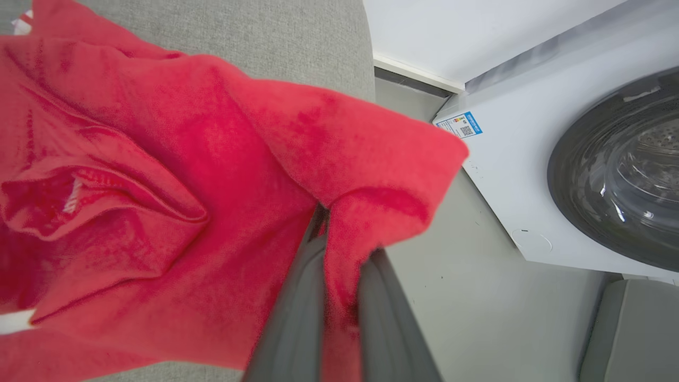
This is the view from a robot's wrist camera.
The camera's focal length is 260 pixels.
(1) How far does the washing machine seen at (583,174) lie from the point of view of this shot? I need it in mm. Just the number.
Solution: 575
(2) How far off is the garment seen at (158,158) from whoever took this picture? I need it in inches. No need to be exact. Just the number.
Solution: 5
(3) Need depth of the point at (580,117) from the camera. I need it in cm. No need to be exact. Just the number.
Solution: 53
